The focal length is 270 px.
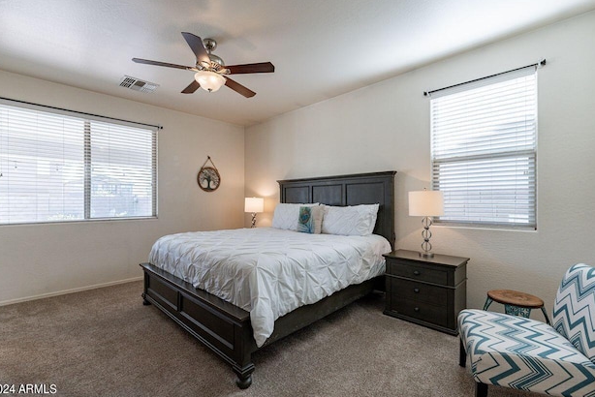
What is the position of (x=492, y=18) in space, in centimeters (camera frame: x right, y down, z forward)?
(169, -155, 236)

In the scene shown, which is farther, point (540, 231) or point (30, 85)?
point (30, 85)

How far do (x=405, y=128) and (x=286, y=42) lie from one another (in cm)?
173

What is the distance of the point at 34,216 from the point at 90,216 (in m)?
0.58

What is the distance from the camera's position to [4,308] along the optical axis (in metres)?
3.12

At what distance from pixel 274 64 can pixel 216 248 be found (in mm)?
2143

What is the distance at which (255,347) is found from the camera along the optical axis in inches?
75.5

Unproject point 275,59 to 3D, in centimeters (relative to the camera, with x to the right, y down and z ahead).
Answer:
(-24, -154, 303)

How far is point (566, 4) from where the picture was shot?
7.23 feet

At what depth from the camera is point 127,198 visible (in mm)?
4247

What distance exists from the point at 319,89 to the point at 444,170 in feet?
6.54

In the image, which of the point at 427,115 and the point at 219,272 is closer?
the point at 219,272

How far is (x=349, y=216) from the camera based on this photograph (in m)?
3.49

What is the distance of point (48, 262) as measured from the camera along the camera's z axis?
3535mm

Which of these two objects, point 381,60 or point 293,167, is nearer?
point 381,60

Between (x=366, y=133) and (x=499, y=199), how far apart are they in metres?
1.75

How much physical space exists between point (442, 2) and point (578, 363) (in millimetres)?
2504

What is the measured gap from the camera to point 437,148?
3141 mm

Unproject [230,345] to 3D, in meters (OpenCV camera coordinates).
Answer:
(-0.48, 1.05, 1.94)

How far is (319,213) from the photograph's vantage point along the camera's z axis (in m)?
3.76

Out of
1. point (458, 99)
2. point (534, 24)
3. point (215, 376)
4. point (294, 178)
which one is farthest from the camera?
point (294, 178)

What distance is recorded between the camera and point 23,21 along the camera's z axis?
7.72ft

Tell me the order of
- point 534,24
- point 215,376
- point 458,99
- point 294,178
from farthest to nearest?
point 294,178 → point 458,99 → point 534,24 → point 215,376
